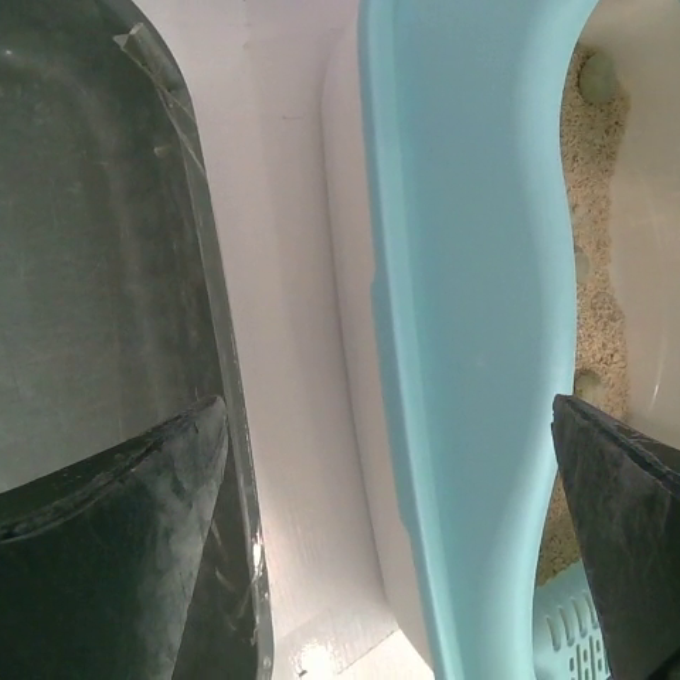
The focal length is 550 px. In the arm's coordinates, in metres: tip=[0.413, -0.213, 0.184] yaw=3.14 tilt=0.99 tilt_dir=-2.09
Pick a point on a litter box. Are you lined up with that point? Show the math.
Litter box: at (444, 88)
Spot straight below the gripper: (239, 373)
Offset right in the picture ≈ 0.063 m
Offset up in the picture ≈ 0.114 m
Picture right, in the arm's axes = (cos(yaw), sin(yaw)) = (cos(3.14), sin(3.14)) = (-1.000, 0.002)
Picture up, in the arm's axes = (-sin(yaw), cos(yaw)) = (-0.002, -1.000)
Move = offset right × picture right + offset up × picture up = 0.063 × (-1.000, 0.002) + 0.114 × (-0.002, -1.000) = (-0.063, -0.114) m
Target = tip + move = (0.413, -0.213) + (-0.063, -0.114) = (0.350, -0.327) m
Length of the move = √((-0.063)² + (-0.114)²) = 0.130 m
Lined up (within 0.02 m)? 0.130 ≥ 0.02, so no
